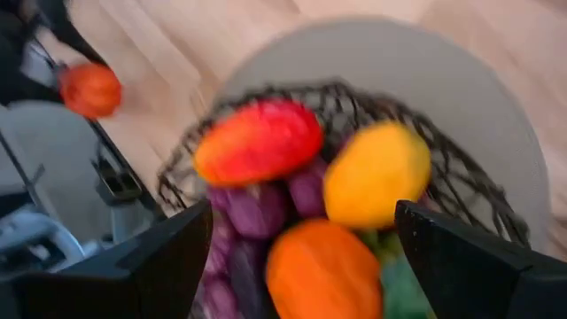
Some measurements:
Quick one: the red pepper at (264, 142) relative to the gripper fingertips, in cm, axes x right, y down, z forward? (-2.2, -3.3, 9.5)
